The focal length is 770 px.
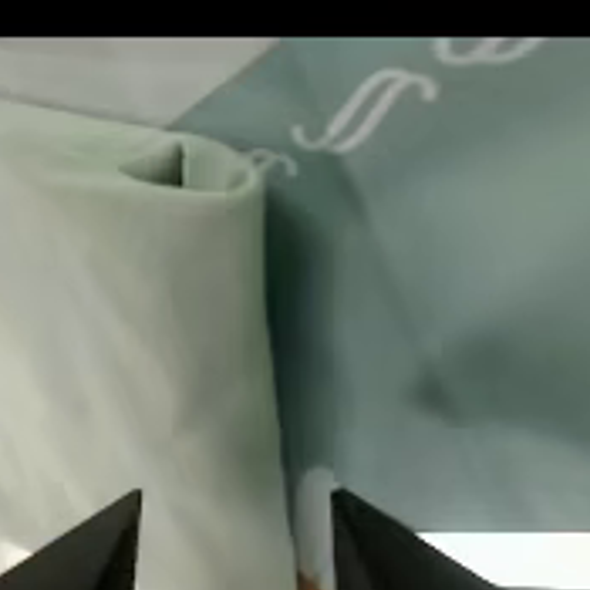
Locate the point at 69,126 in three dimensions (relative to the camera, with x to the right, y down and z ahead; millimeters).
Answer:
(-59, -44, 202)

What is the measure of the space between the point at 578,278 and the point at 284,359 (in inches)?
3.03

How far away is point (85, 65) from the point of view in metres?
0.201

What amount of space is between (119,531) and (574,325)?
0.099 metres

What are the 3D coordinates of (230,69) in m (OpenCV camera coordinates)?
(-0.014, -0.049, 0.171)

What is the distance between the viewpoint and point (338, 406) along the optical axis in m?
0.188

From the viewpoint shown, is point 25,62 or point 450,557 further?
point 25,62

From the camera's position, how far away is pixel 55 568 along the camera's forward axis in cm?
13.5

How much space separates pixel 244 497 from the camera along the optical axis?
0.652ft

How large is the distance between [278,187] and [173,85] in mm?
36

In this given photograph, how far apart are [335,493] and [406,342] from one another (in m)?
0.046

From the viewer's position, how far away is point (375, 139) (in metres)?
0.154

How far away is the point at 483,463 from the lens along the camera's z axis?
167 mm

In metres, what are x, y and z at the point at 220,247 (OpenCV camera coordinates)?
(-0.016, -0.010, 0.171)

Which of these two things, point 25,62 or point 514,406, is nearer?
point 514,406

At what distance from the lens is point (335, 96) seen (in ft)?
0.515

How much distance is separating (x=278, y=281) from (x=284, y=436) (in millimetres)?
45

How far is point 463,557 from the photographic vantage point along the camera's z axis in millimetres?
181

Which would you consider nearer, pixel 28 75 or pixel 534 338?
pixel 534 338

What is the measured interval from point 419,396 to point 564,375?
33 millimetres

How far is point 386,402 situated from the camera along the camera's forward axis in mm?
178
